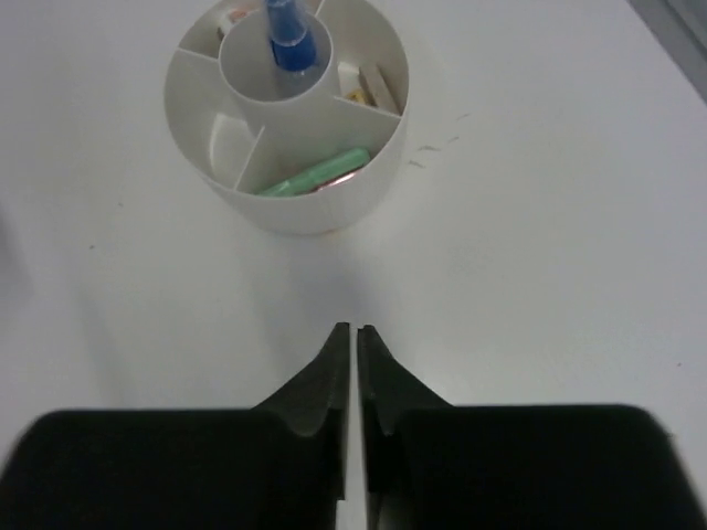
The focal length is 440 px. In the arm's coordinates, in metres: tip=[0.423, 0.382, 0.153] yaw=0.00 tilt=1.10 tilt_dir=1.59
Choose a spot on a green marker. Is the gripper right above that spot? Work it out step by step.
Green marker: at (303, 187)
Where the gripper would land: (364, 356)
Gap right in the image ≈ -0.036 m
Gap up in the image ≈ 0.101 m
Image right, in the arm's axes = (cos(yaw), sin(yaw)) = (cos(0.00), sin(0.00)) = (1.000, 0.000)
Image up, in the arm's axes = (-sin(yaw), cos(yaw)) = (0.000, 1.000)
Move = gap right * image right + gap up * image up = -0.036 * (1.000, 0.000) + 0.101 * (0.000, 1.000) = (-0.036, 0.101) m
New position = tip + move = (0.423, 0.382) + (-0.036, 0.101) = (0.387, 0.483) m
Length of the move = sqrt((-0.036)^2 + 0.101^2) = 0.107 m
Lined up (within 0.02 m)? 0.107 >= 0.02, so no
